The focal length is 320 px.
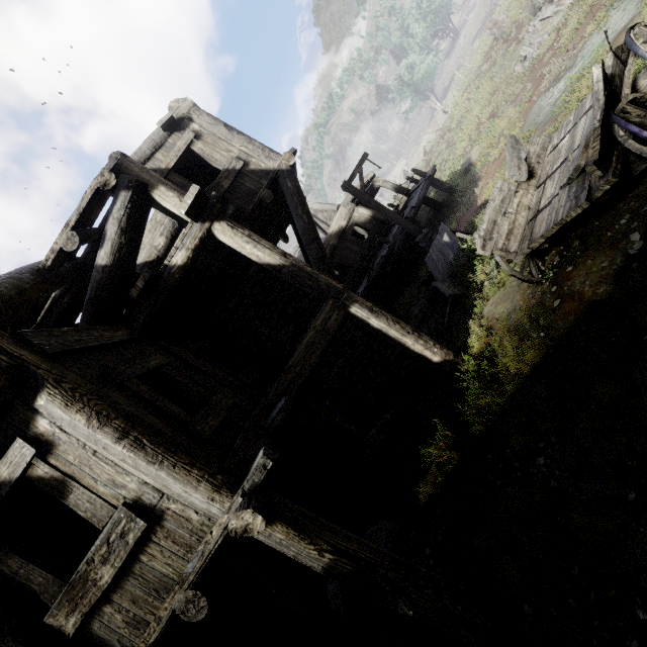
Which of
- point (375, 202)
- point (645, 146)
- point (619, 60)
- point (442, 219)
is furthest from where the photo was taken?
point (442, 219)

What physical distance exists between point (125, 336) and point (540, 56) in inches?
713

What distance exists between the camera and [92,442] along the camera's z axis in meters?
3.19

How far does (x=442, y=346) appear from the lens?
5.75 m

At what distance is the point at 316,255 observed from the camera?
7.93 meters

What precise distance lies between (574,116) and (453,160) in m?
16.8

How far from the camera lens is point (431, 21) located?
72.2 meters

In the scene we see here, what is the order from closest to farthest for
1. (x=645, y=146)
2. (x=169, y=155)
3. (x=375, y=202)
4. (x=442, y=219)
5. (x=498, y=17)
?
1. (x=645, y=146)
2. (x=169, y=155)
3. (x=375, y=202)
4. (x=442, y=219)
5. (x=498, y=17)

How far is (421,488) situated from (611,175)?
524 centimetres

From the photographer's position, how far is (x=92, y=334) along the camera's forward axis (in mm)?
4465

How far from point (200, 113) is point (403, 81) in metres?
62.3

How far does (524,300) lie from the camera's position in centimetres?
528

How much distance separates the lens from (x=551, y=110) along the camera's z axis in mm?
9305

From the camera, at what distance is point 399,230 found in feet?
52.6

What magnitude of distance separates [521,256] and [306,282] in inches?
129

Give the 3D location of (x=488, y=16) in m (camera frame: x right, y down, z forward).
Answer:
(22.45, -41.67, 43.94)

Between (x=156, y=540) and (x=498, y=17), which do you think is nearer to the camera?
(x=156, y=540)

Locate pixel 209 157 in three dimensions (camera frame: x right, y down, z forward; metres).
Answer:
(-2.73, -3.99, 7.77)

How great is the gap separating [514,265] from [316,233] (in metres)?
4.35

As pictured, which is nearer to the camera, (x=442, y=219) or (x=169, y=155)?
(x=169, y=155)

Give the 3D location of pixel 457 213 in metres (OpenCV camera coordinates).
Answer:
(5.42, -4.44, 13.09)

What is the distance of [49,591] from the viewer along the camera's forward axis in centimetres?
324

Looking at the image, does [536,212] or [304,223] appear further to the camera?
[304,223]
